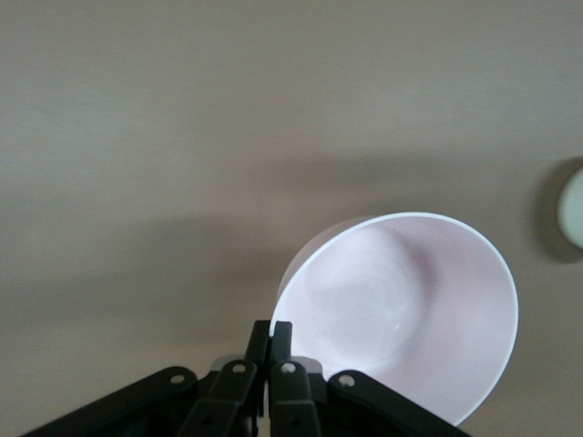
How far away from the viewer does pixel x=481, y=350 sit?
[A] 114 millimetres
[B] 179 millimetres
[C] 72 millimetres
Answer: B
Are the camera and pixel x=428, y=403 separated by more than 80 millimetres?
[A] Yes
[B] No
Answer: A
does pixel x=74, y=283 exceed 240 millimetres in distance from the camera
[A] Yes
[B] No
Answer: A
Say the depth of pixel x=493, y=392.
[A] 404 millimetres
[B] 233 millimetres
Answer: A
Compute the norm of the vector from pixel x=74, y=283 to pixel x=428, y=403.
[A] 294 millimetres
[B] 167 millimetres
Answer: A
